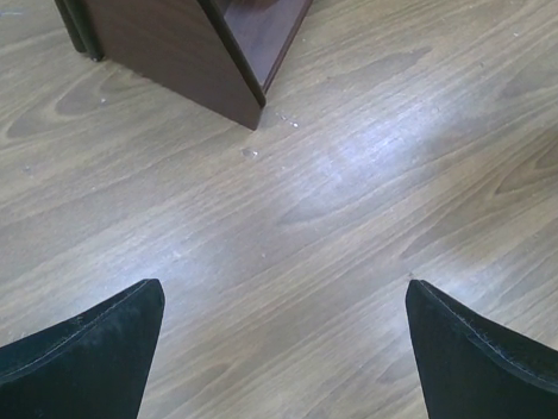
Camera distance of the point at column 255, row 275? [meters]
Approximately 0.332 m

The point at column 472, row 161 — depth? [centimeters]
Approximately 37.1 cm

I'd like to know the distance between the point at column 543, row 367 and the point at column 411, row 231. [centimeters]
Approximately 28.4 cm

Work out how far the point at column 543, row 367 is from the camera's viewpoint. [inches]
Approximately 3.0 in

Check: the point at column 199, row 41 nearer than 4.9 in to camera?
Nope

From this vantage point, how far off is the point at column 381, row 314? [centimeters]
Approximately 33.9 cm

